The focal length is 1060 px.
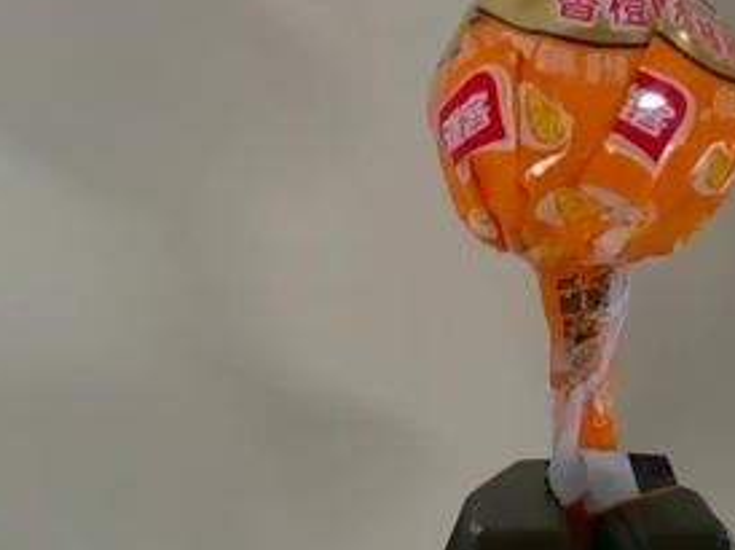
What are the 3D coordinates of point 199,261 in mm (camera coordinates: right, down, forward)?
(-19, -1, 128)

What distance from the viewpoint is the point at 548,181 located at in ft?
0.30

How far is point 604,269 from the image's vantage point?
0.10 meters

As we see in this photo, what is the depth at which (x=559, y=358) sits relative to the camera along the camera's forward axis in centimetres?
9.7

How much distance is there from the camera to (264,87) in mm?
128

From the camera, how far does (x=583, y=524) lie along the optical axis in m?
0.09

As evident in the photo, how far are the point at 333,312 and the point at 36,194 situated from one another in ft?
0.12

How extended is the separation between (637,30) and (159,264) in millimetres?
63

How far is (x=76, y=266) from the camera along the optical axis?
12.8cm

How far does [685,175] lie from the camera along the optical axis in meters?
0.09

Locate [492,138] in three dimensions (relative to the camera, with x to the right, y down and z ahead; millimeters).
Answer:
(11, -12, 93)

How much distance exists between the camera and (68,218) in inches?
5.03

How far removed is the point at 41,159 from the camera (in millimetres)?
128

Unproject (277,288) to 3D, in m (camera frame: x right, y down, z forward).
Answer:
(-0.010, 0.002, 0.128)
